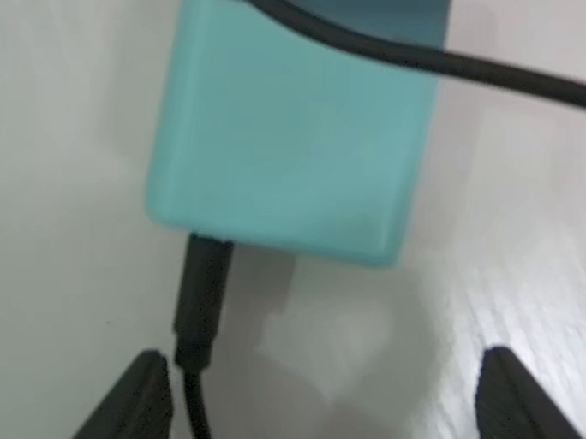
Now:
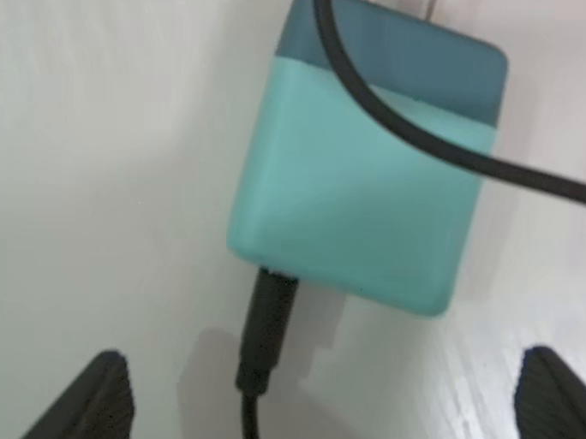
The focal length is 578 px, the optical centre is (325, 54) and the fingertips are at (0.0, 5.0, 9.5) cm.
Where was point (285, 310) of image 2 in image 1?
[221, 276]
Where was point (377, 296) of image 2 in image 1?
[319, 251]
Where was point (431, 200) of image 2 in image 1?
[373, 133]
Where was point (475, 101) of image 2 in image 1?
[416, 24]
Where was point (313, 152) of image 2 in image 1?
[234, 95]
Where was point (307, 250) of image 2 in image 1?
[236, 207]
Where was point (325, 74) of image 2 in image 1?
[238, 2]
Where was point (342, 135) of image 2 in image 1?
[264, 70]
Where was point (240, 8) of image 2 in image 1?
out of view
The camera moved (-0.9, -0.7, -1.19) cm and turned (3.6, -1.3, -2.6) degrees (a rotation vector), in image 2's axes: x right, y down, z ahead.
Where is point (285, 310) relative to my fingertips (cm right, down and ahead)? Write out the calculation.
Same point in image 1: (221, 276)
Lens distortion: small
Without the rotation = (221, 276) rotated by (-3.6, 1.3, 2.6) degrees = (221, 313)
Shift in x = 221 - 285 = -64 px
Pixels from centre = 221 - 325 = -104 px
Depth = (focal length * move right - pixels from centre * move ahead) / shift = (578 * (-0.9) - (-104) * (-1.19)) / (-64) = (-520.2 - 123.76) / (-64) = -643.96 / (-64) = 10.1 cm
Right of the camera ~ -0.7 cm
Down from the camera ~ 4.2 cm
From the fingertips = (right, down, depth) - fingertips = (-0.7, 4.2, 10.1) - (0.0, 5.0, 9.5) = (-0.7, -0.8, 0.6) cm
Would the fingertips close on that exact spot? maybe
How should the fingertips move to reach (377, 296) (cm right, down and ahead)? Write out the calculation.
Same point in image 1: (319, 251)
Lens distortion: small
Without the rotation = (319, 251) rotated by (-3.6, 1.3, 2.6) degrees = (322, 292)
Shift in x = 322 - 377 = -55 px
Pixels from centre = 322 - 325 = -3 px
Depth = (focal length * move right - pixels from centre * move ahead) / shift = (578 * (-0.9) - (-3) * (-1.19)) / (-55) = (-520.2 - 3.57) / (-55) = -523.77 / (-55) = 9.5 cm
Right of the camera ~ 0.9 cm
Down from the camera ~ 3.7 cm
From the fingertips = (right, down, depth) - fingertips = (0.9, 3.7, 9.5) - (0.0, 5.0, 9.5) = (0.9, -1.3, 0.0) cm
Would the fingertips close on that exact spot? maybe
